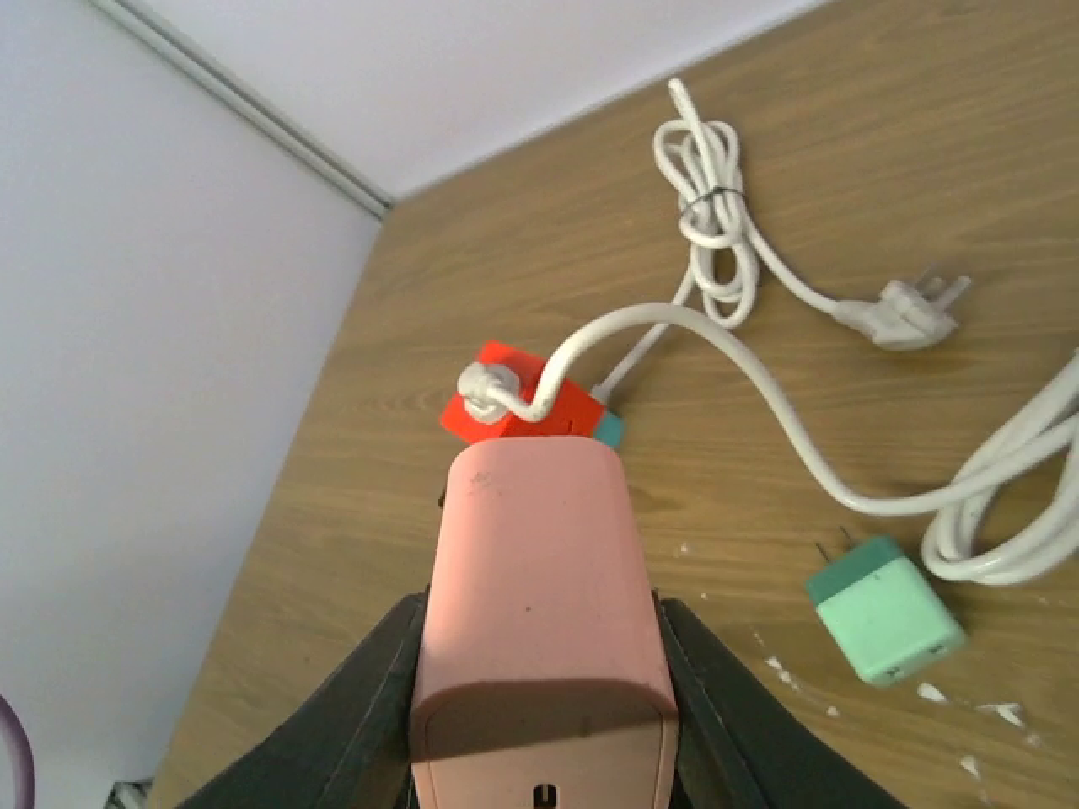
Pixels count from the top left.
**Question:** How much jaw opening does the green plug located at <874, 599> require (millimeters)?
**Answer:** about 41 mm

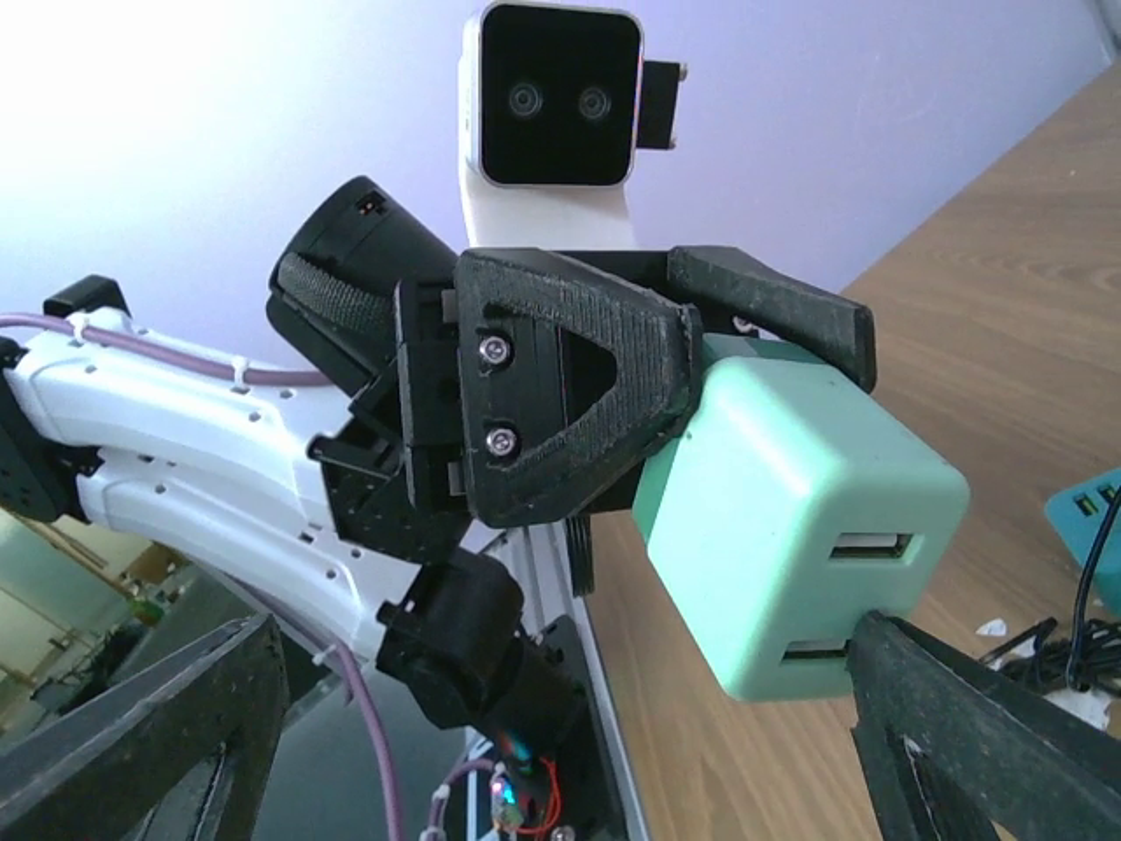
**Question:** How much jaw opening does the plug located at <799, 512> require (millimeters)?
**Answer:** about 46 mm

